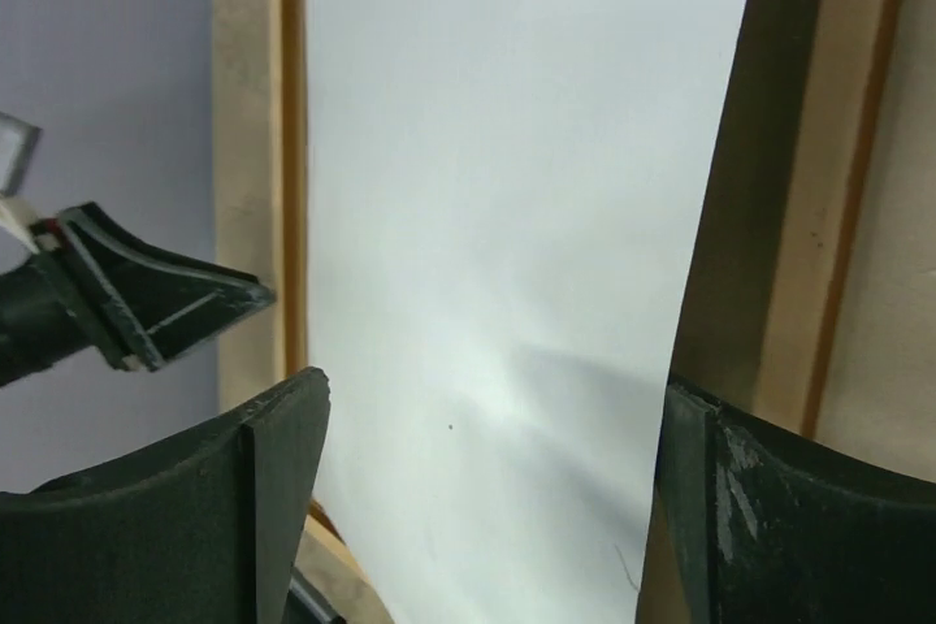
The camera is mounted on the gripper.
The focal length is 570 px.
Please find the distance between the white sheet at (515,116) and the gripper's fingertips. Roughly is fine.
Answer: 5 in
